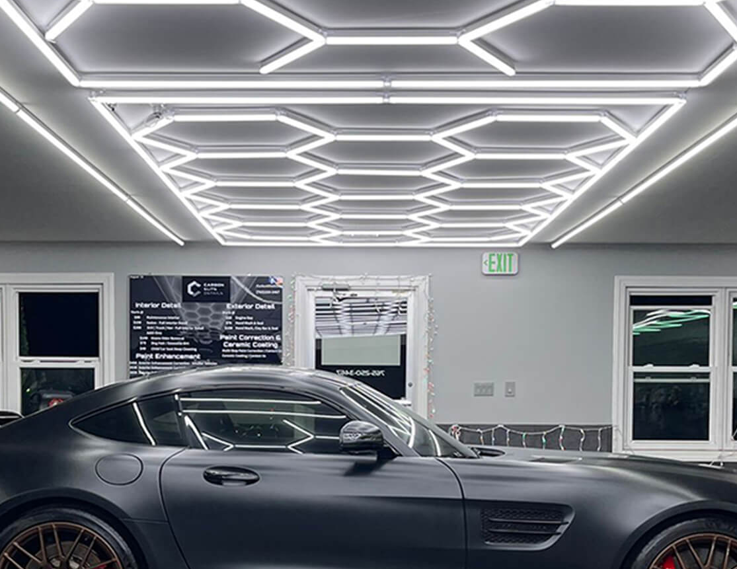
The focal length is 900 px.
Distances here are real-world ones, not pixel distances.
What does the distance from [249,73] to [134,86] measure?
0.46 metres

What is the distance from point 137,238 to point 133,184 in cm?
289

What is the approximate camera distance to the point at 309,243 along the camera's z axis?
875cm

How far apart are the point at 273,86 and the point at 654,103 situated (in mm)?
1577

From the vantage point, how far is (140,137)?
4396 mm

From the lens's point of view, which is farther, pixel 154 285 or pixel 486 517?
pixel 154 285

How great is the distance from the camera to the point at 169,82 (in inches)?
142

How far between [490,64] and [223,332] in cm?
574

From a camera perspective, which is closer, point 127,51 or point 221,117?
point 127,51

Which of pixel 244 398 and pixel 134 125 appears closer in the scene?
pixel 244 398

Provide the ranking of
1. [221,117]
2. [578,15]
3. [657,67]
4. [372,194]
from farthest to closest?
1. [372,194]
2. [221,117]
3. [657,67]
4. [578,15]

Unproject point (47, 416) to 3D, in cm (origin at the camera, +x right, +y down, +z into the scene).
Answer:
(-130, 53, 359)

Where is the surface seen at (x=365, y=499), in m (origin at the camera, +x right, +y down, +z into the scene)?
(-0.01, 0.81, 3.36)

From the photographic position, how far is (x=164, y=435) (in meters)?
3.55

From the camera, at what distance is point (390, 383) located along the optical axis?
28.8 ft

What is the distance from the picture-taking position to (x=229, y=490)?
3375 mm

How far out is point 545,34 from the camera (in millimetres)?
3179

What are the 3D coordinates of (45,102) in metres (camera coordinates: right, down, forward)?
(-1.34, -0.76, 3.76)

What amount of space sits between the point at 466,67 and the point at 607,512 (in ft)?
5.78

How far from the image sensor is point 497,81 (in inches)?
141

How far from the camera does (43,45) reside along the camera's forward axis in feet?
10.1

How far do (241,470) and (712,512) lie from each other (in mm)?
1780

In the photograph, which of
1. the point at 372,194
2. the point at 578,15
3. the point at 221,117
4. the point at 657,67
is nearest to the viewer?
the point at 578,15
